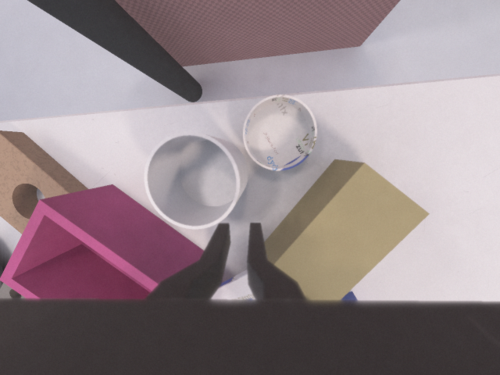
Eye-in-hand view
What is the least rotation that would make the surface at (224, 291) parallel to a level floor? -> 36°
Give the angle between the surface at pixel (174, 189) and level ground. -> 90°
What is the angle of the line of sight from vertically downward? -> 12°
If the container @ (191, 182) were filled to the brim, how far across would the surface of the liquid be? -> 5.6 cm
